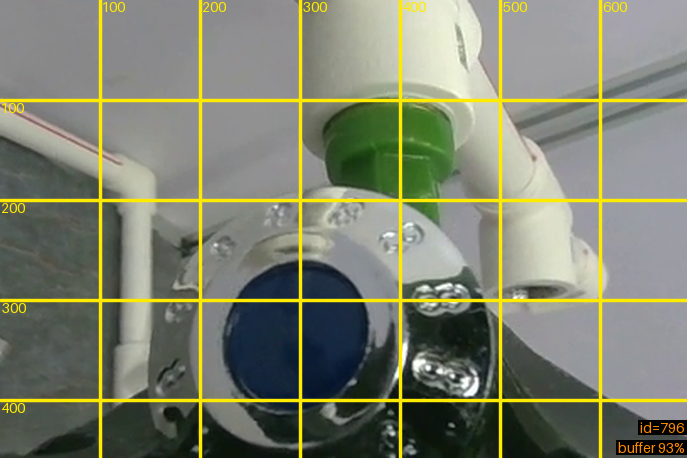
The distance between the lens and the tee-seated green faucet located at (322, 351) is 65 mm.
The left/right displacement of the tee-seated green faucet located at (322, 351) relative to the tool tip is 4 mm left.
